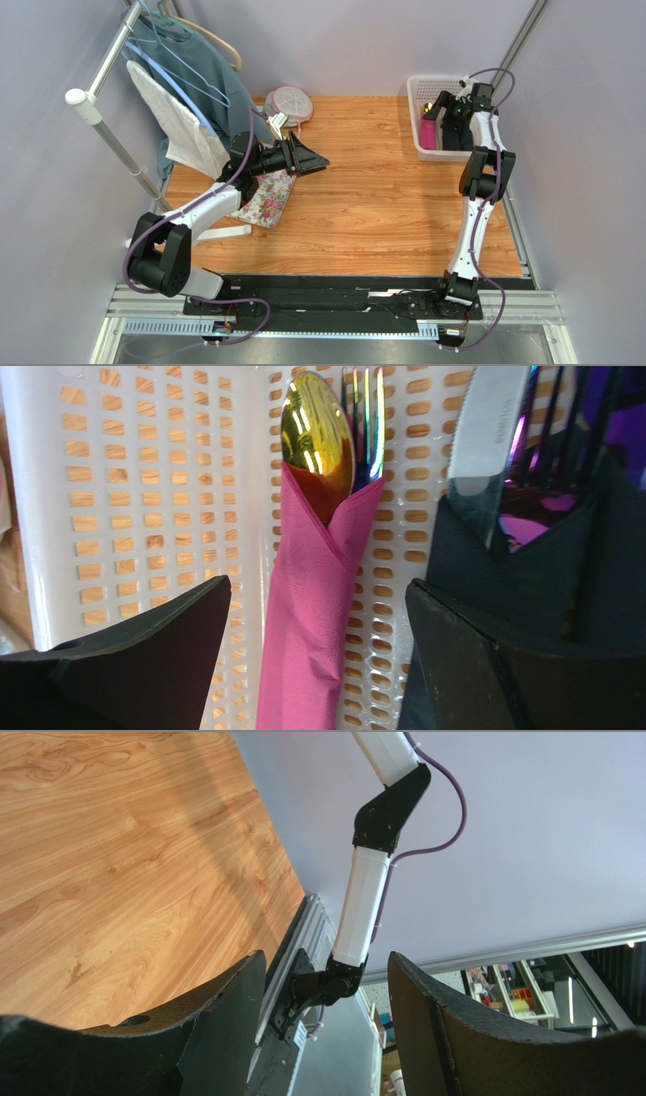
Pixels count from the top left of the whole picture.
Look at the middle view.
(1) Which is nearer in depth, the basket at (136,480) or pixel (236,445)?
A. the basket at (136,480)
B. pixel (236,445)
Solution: A
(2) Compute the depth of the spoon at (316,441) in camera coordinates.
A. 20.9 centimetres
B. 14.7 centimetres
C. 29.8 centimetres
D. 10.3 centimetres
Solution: B
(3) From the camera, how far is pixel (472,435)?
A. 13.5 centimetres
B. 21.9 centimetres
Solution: A
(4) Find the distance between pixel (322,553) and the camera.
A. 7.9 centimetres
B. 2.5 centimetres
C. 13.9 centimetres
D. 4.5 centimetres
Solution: C
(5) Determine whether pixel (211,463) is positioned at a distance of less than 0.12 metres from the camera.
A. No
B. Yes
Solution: A
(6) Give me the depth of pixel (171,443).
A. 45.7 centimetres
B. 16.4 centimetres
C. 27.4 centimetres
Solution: B
